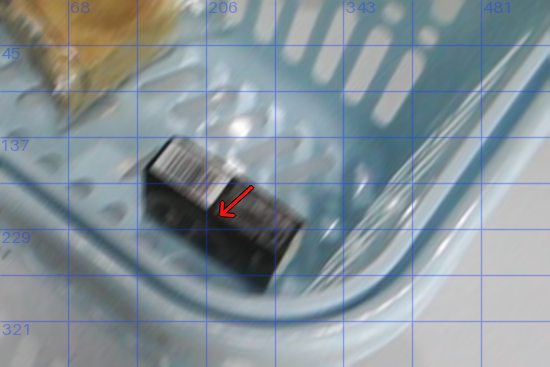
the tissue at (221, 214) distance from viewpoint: 0.35 metres
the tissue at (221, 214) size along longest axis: 0.07 metres
